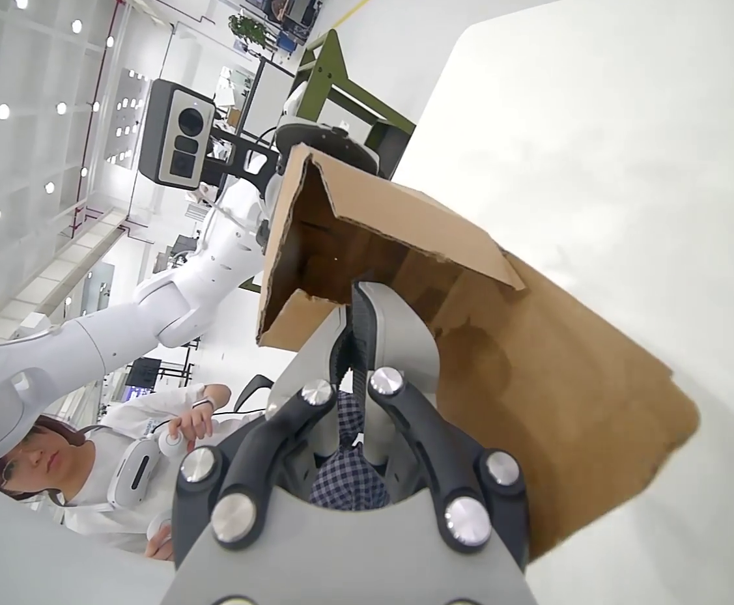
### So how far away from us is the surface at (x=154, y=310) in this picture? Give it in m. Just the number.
0.449

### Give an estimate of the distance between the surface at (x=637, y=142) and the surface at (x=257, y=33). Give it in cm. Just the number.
505.4

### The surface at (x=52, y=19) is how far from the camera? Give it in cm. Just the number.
329.5

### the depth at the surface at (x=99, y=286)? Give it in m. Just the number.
4.767

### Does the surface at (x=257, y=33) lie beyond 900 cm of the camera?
nope

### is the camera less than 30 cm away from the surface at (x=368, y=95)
nope

